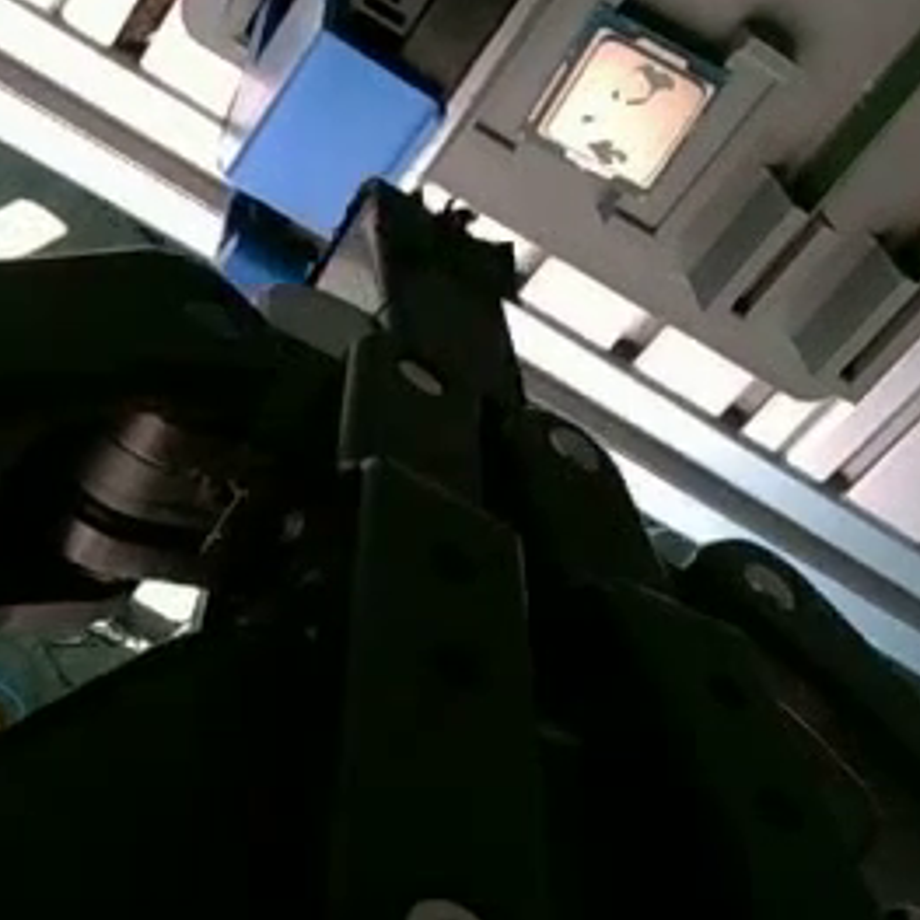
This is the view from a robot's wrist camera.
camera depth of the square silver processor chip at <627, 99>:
0.330 m
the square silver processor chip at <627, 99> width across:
0.032 m
